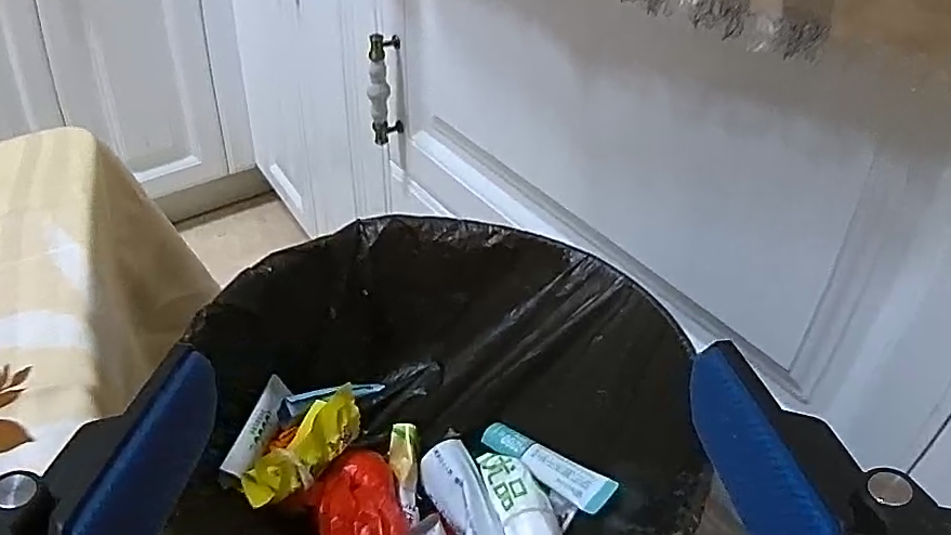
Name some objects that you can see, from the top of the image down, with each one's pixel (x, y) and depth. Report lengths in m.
- yellow wrapper: [330, 425]; 0.344 m
- teal toothpaste tube: [589, 491]; 0.329 m

